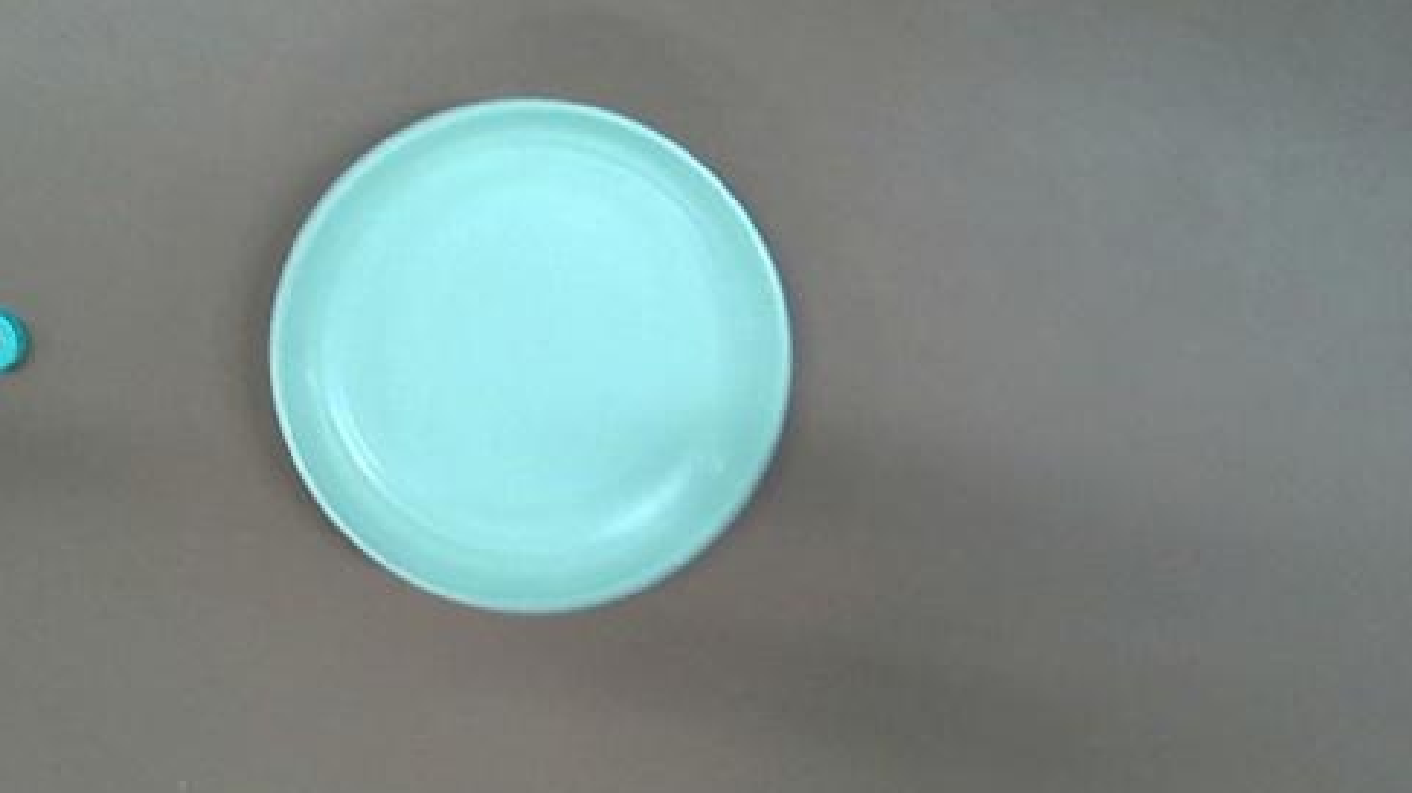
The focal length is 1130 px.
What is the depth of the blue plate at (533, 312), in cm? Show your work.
Actual size: about 19.8 cm
Opposite edges: (271, 355), (788, 355)
Apparent size = 788 - 271 = 517 px
Distance = focal length * actual size / apparent size = 1130 * 19.8 / 517 = 43.3 cm
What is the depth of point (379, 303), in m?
0.442
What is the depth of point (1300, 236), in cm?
45.6
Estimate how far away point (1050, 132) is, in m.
0.441
